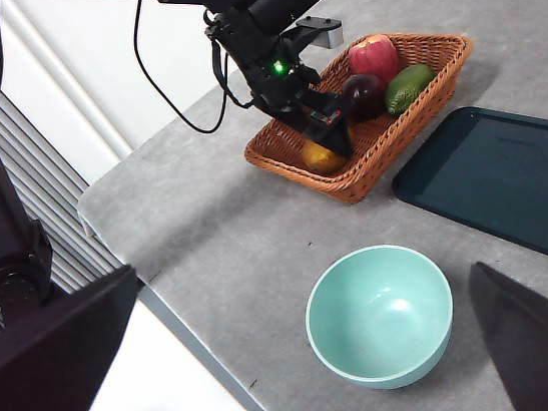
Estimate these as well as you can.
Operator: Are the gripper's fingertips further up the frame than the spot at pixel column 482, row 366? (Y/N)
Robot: Y.
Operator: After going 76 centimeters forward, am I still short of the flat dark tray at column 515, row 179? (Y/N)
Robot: N.
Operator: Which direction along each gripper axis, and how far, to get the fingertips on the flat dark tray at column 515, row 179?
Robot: Move the gripper 8.6 inches to the right, 4.2 inches down and 12.9 inches forward.
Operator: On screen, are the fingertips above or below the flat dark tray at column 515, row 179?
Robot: The fingertips appear below the flat dark tray at column 515, row 179 in the photo.
